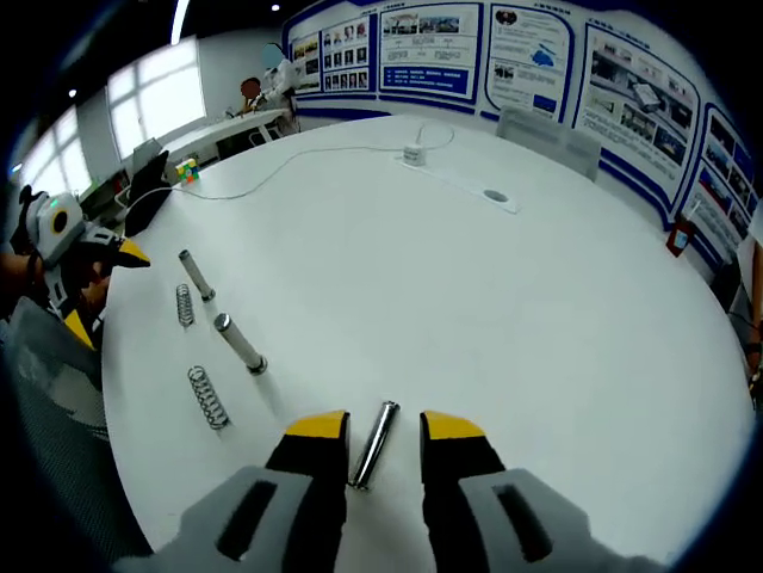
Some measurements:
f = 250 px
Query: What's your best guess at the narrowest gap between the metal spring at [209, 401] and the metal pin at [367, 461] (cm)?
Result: ~9 cm
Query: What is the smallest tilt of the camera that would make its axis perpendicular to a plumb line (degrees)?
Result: ~47 deg
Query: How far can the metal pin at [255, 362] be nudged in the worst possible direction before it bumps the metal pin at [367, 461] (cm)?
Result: ~9 cm
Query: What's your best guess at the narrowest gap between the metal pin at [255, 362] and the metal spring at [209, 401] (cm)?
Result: ~3 cm
